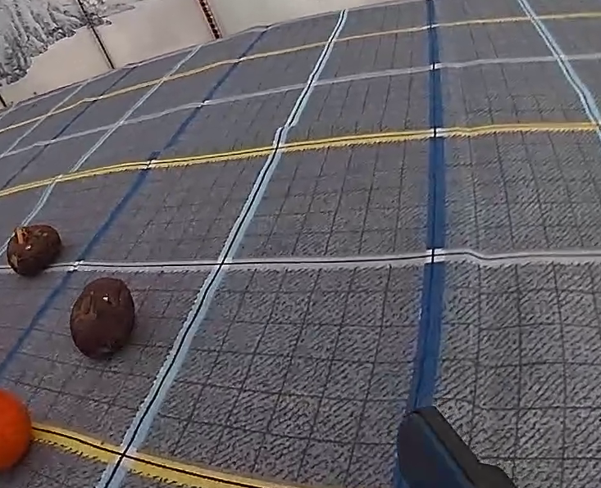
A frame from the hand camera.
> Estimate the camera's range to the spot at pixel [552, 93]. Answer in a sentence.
In this image, the depth of the spot at pixel [552, 93] is roughly 30 centimeters.
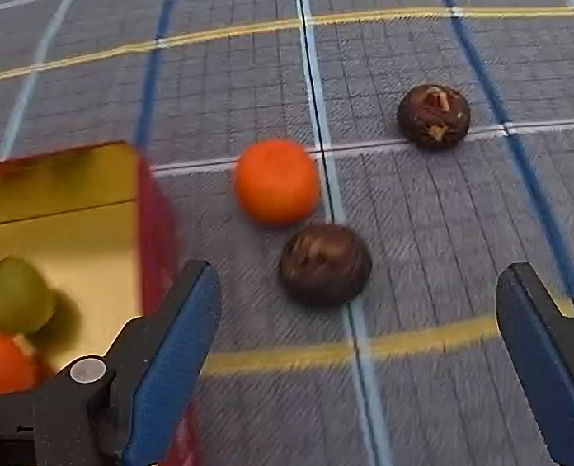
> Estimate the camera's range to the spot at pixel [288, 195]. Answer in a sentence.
In this image, the depth of the spot at pixel [288, 195] is roughly 23 centimeters.
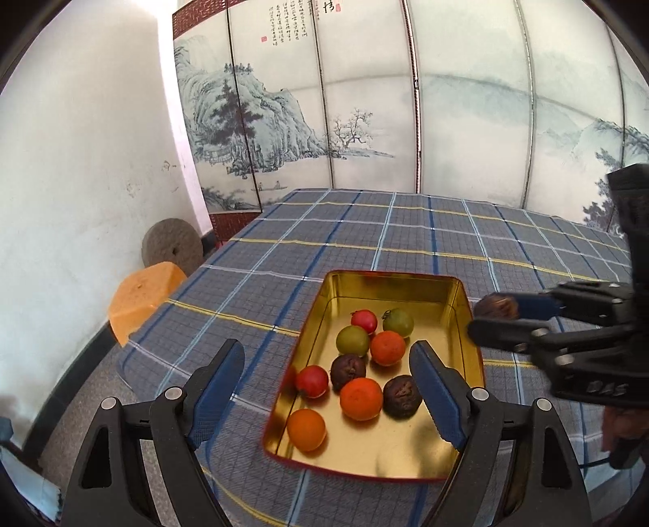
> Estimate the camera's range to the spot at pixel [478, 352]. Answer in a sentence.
In this image, the depth of the spot at pixel [478, 352] is roughly 20 centimeters.
